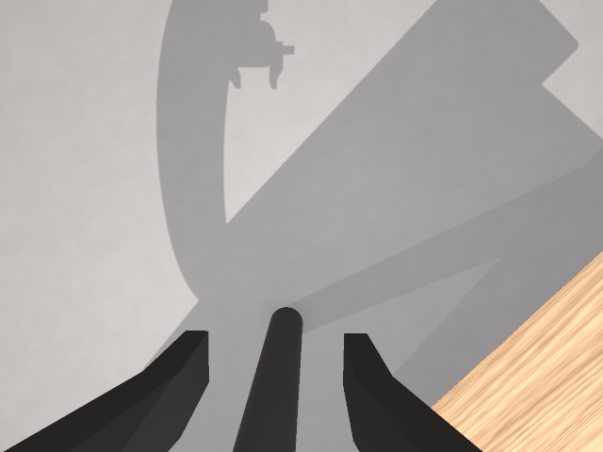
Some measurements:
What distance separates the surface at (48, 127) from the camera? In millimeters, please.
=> About 996 millimeters
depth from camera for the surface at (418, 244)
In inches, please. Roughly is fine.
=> About 40 inches
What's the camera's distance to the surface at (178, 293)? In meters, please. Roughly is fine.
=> About 1.04 meters
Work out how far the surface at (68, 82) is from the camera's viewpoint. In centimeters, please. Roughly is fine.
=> About 98 centimeters
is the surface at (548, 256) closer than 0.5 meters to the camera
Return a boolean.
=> False
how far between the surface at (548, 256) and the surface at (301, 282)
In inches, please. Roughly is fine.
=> About 26 inches
